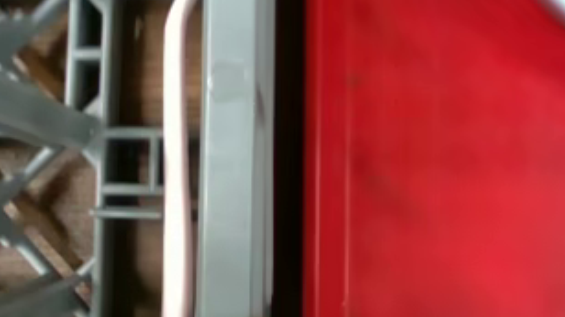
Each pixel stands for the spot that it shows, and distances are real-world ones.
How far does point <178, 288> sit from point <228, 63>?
About 0.080 m
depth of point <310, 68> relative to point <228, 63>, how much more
About 0.088 m
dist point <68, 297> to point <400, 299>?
About 0.108 m
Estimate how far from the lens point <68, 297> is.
About 0.174 m
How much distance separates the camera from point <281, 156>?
About 0.202 m
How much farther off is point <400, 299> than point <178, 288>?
About 0.040 m
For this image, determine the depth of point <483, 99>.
About 0.211 m
